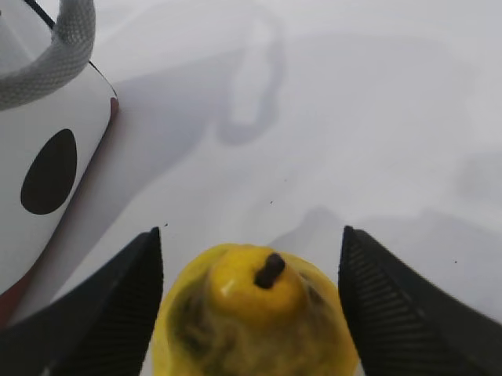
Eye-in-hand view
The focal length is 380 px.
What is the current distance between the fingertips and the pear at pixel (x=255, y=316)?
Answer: Roughly 0.031 meters
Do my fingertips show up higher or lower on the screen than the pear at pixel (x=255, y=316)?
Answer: Higher
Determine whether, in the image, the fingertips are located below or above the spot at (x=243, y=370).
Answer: Above
